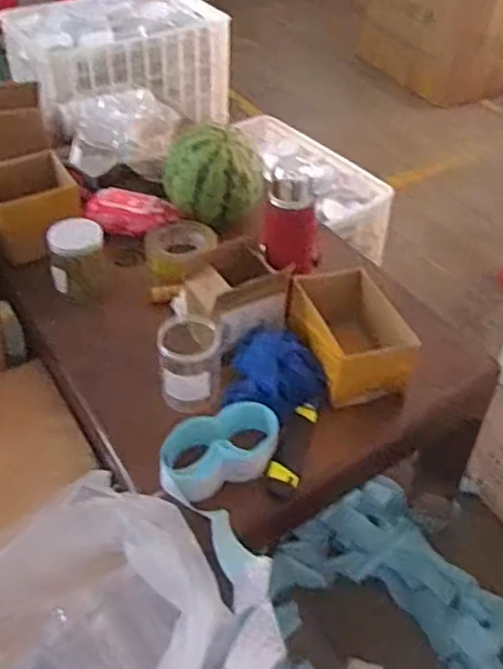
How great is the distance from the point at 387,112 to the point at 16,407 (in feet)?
6.517

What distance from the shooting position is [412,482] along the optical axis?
135.8 cm

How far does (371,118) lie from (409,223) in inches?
27.50

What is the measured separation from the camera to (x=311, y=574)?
4.224 feet

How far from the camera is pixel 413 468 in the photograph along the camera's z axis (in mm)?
1364

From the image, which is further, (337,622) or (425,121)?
(425,121)

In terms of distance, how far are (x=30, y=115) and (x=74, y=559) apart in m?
1.044

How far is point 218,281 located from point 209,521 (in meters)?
0.340

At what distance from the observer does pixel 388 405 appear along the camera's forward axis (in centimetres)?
99.8

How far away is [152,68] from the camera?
171.3cm

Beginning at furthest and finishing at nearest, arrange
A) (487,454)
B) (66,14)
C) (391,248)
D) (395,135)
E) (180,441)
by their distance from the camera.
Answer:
(395,135) → (391,248) → (66,14) → (487,454) → (180,441)

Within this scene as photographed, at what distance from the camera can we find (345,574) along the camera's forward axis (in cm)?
128.6

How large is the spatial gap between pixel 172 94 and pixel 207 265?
3.084 feet

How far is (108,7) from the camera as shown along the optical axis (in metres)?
1.783

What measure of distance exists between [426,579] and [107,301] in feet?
2.538

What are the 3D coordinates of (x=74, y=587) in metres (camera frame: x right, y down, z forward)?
(-0.189, 0.265, 0.767)

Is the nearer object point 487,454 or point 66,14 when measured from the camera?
point 487,454

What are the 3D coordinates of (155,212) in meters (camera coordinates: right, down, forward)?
(-0.183, -0.238, 1.280)

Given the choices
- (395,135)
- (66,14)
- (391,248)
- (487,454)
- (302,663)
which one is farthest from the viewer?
(395,135)

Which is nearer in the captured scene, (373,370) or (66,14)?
(373,370)

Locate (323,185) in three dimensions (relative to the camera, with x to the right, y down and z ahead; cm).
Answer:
(19.1, -39.8, 174.6)

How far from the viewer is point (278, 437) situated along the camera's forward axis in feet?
3.034

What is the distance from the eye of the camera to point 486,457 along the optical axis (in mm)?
1368
